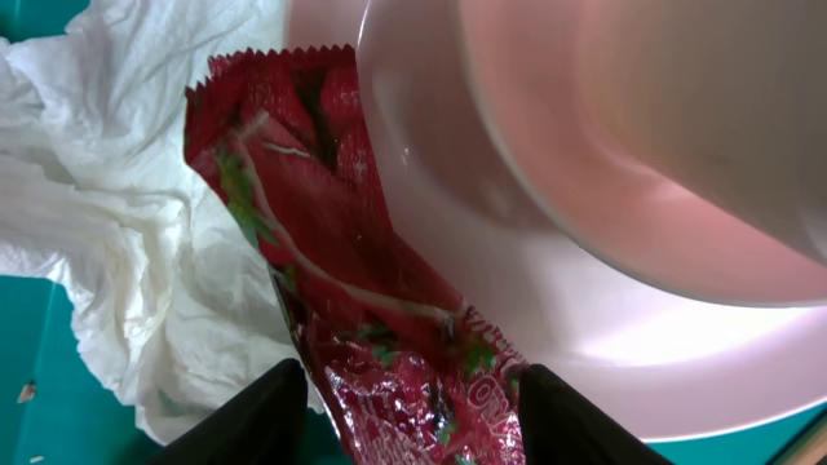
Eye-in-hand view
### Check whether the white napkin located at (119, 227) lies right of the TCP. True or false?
False.

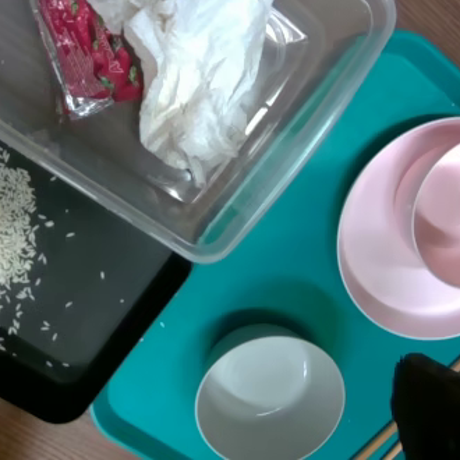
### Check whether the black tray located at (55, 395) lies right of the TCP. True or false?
False.

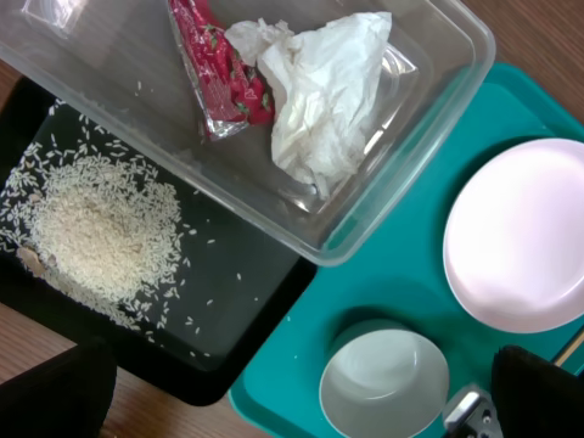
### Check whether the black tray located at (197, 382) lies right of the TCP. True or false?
False.

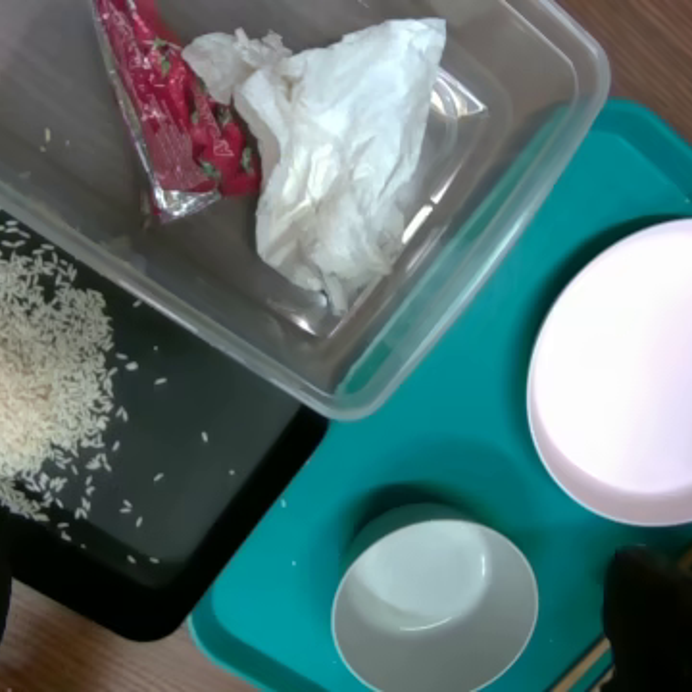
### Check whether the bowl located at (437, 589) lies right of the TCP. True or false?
True.

